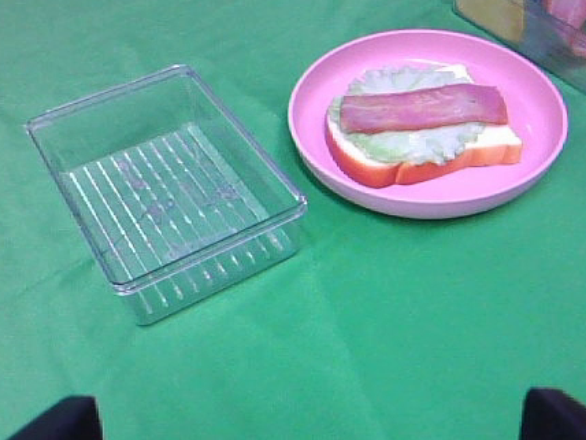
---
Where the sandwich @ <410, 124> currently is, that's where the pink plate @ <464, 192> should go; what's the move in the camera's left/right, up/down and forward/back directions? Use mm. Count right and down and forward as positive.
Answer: -38, -53, 12
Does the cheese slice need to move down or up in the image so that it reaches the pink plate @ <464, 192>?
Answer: down
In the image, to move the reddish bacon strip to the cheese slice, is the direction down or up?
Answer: up
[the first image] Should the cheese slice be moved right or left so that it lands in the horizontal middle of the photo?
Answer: left
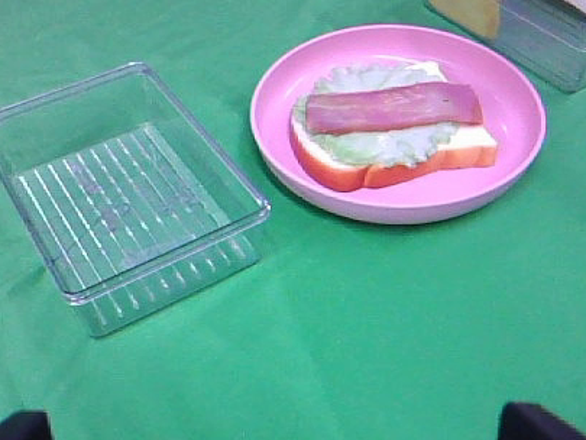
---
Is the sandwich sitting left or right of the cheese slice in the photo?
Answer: left
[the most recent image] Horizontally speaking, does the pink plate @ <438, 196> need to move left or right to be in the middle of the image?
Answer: left
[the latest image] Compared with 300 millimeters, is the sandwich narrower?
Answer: yes
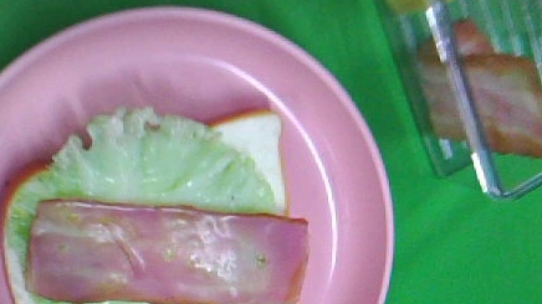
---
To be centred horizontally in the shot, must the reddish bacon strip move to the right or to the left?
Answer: right
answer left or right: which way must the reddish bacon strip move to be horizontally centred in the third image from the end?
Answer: left
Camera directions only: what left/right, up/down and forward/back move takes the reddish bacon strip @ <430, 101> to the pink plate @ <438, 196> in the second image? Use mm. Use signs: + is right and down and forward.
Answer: 1, 70, -18
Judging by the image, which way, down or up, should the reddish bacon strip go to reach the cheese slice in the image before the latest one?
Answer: up
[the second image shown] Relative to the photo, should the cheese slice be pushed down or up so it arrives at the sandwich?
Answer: down
